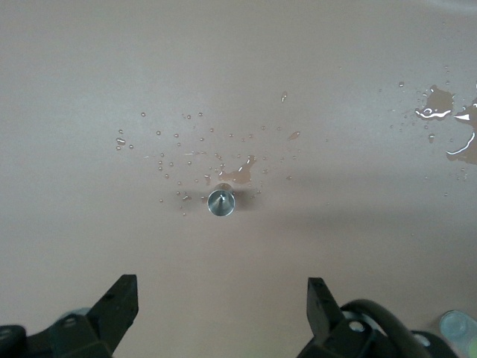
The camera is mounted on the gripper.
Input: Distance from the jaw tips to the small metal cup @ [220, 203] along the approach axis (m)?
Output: 0.350 m
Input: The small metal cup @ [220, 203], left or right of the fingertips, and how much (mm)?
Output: 25 mm left
